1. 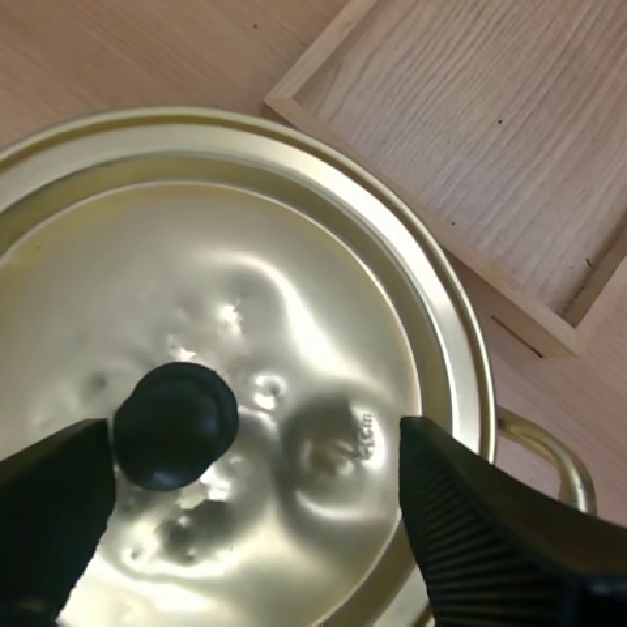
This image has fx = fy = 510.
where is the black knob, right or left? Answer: left
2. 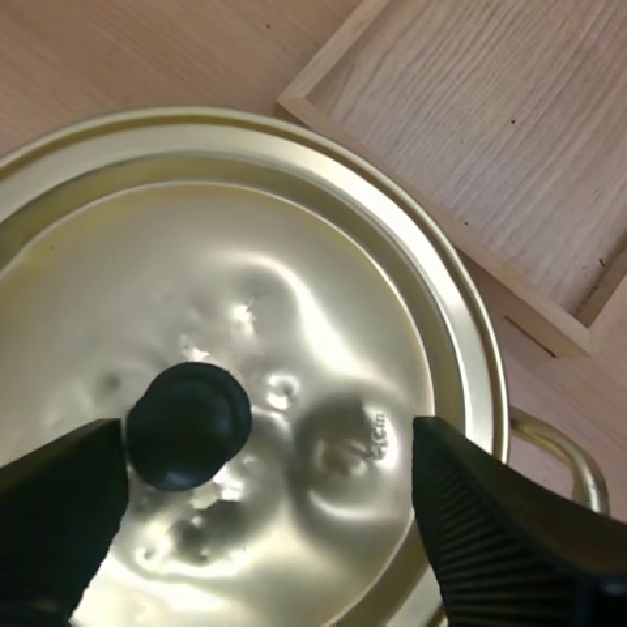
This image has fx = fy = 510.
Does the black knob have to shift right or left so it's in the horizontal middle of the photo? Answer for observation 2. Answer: right
